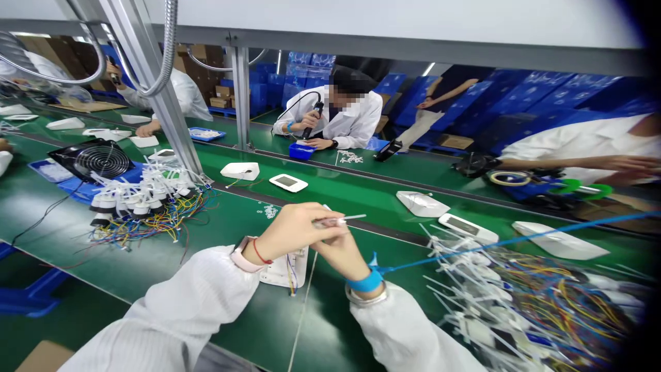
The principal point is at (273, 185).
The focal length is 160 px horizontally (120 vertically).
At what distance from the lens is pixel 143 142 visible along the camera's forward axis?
76.4cm

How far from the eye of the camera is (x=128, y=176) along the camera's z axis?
47.0cm

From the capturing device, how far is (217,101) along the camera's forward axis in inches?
141.50

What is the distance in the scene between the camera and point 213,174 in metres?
0.649

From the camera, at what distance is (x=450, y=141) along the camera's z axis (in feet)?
12.281

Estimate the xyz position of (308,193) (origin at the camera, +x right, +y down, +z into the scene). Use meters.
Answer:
(0.123, 0.038, 0.573)

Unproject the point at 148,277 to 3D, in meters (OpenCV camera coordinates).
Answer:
(-0.248, 0.241, 0.316)

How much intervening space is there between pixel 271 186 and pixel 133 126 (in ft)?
3.652

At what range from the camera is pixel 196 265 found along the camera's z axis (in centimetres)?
20.1

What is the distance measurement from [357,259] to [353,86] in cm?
68.0

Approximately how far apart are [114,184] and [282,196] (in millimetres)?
451

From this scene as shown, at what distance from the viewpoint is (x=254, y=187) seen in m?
0.588

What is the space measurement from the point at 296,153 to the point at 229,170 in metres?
0.320

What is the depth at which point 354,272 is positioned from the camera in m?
0.224

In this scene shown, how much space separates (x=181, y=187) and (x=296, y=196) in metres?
0.363

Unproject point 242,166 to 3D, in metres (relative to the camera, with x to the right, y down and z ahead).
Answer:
(-0.124, -0.096, 0.625)

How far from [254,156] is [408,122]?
5.406 metres

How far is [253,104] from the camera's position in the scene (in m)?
3.531
